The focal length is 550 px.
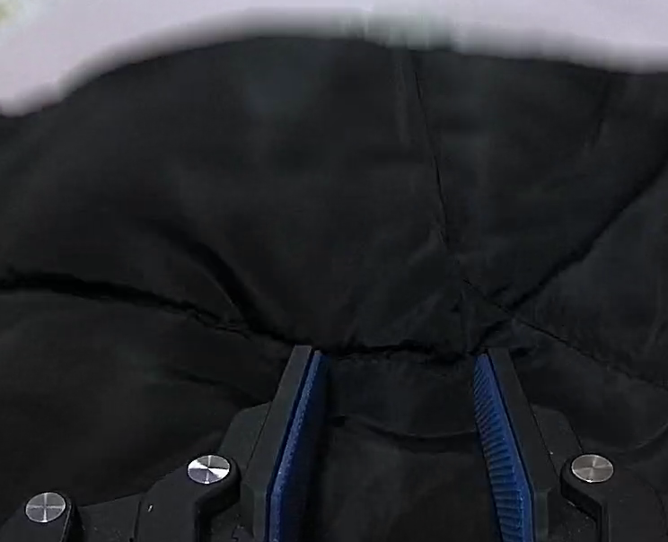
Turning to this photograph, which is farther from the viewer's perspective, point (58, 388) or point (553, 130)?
point (553, 130)

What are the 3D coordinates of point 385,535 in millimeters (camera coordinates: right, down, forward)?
(8, 49, 94)

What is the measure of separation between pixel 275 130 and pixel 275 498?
10.2cm

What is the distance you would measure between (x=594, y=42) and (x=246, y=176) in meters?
0.244

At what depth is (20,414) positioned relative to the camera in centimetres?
11.5

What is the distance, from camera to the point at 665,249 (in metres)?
0.122

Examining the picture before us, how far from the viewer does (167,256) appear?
136mm

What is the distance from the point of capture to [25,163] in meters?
0.153

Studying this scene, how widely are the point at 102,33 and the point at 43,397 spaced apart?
0.401 metres

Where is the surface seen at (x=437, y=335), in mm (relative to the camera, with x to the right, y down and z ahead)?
(23, 14, 121)

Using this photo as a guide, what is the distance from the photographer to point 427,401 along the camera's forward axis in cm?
11.5

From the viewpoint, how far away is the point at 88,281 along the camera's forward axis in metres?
0.135

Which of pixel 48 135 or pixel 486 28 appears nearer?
pixel 48 135

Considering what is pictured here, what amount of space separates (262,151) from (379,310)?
0.055 meters

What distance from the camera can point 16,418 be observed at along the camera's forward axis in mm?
114

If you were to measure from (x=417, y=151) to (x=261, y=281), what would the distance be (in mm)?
52

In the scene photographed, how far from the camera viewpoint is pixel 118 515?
0.242ft

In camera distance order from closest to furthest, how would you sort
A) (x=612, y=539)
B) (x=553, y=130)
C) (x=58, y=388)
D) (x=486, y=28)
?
(x=612, y=539) → (x=58, y=388) → (x=553, y=130) → (x=486, y=28)

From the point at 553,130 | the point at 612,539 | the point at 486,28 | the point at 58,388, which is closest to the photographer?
the point at 612,539

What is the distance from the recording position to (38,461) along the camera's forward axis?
0.358ft

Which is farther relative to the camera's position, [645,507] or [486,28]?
[486,28]

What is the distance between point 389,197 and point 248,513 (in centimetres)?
8.6

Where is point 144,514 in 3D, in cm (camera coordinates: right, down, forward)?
(-2.7, 3.4, 6.9)
